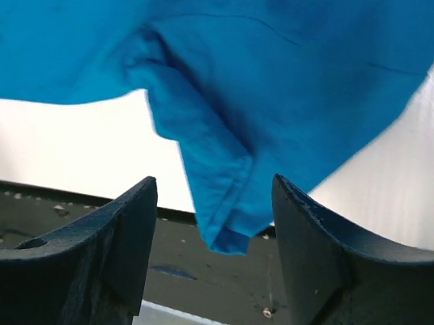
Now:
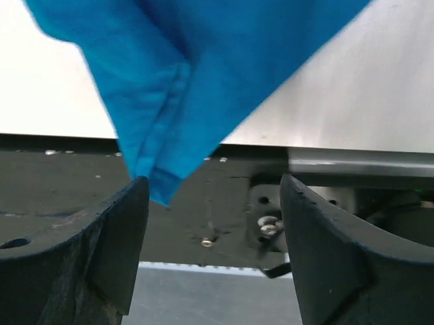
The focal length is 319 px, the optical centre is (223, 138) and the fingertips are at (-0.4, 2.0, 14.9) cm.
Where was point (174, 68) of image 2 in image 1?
[240, 161]
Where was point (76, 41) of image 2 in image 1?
[177, 139]
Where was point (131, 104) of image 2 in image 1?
[207, 184]
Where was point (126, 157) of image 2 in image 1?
[200, 223]
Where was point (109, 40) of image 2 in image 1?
[201, 139]
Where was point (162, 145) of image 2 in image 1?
[227, 218]
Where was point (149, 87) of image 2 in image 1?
[221, 173]
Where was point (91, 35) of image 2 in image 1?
[188, 135]
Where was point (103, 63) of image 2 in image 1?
[193, 154]
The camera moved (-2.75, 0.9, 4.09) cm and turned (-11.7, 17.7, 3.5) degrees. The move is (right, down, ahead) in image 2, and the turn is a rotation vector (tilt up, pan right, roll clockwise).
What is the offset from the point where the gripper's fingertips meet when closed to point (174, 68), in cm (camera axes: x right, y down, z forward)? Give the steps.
Match in image 1: (240, 161)
Lens distortion: small
With the camera's turn undone = (240, 161) rotated by (11.7, -17.7, -3.5) degrees = (138, 97)
Parallax in x = 138 − 174 = -36 px
Pixels from centre = 138 − 223 = -85 px
Depth = (focal length × move right − pixels from centre × move ahead) ÷ parallax = (319 × (-2.75) − (-85) × 4.09) ÷ (-36) = (-877.25 − (-347.65)) ÷ (-36) = -529.6 ÷ (-36) = 14.7 cm
Right of the camera = (x − centre x) × depth ÷ focal length = (174 − 223) × 14.7 ÷ 319 = -2.3 cm
Down from the camera = (y − centre y) × depth ÷ focal length = (68 − 138) × 14.7 ÷ 319 = -3.2 cm
Offset = (right, down, depth) − fingertips = (-2.3, -3.2, 14.7) − (-0.4, 2.0, 14.9) = (-1.9, -5.2, -0.2) cm
Between the fingers? no
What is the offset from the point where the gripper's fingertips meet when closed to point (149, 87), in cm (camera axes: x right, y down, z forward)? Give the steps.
Match in image 1: (221, 173)
Lens distortion: small
With the camera's turn undone = (221, 173) rotated by (11.7, -17.7, -3.5) degrees = (119, 110)
Parallax in x = 119 − 149 = -30 px
Pixels from centre = 119 − 223 = -104 px
Depth = (focal length × move right − pixels from centre × move ahead) ÷ parallax = (319 × (-2.75) − (-104) × 4.09) ÷ (-30) = (-877.25 − (-425.36)) ÷ (-30) = -451.89 ÷ (-30) = 15.1 cm
Right of the camera = (x − centre x) × depth ÷ focal length = (149 − 223) × 15.1 ÷ 319 = -3.5 cm
Down from the camera = (y − centre y) × depth ÷ focal length = (87 − 138) × 15.1 ÷ 319 = -2.4 cm
Offset = (right, down, depth) − fingertips = (-3.5, -2.4, 15.1) − (-0.4, 2.0, 14.9) = (-3.1, -4.4, 0.2) cm
Between the fingers? no
